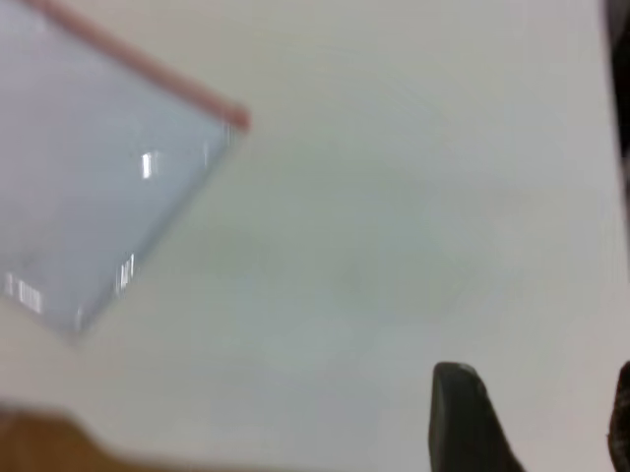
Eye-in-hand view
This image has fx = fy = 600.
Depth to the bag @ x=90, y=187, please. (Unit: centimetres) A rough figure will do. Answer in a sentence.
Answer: In this image, the depth of the bag @ x=90, y=187 is roughly 52 cm.
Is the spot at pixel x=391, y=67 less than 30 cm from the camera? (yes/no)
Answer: no
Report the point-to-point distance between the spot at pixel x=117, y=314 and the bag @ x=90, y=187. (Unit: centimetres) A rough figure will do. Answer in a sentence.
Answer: The real-world distance between the spot at pixel x=117, y=314 and the bag @ x=90, y=187 is approximately 12 cm.
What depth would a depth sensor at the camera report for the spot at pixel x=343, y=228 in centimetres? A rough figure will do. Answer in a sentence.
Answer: Measured from the camera, the spot at pixel x=343, y=228 is 52 cm away.
